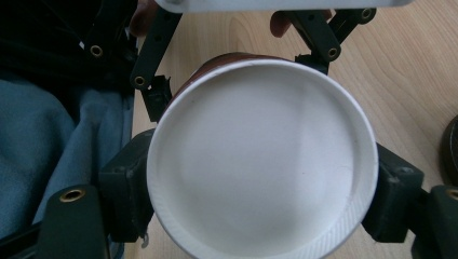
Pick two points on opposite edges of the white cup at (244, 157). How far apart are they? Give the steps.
Real size ≈ 6.7 cm
Edges: (148, 157), (377, 157)
Size in the image = 377 - 148 = 229 px
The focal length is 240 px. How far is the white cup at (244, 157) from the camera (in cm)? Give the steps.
Depth = focal length × real size / size in the image = 240 × 6.7 / 229 = 7.0 cm
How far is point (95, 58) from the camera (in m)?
0.11
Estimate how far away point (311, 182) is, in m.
0.07
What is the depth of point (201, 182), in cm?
7.3
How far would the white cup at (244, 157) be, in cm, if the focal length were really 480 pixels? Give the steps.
Depth = focal length × real size / size in the image = 480 × 6.7 / 229 = 14.0 cm
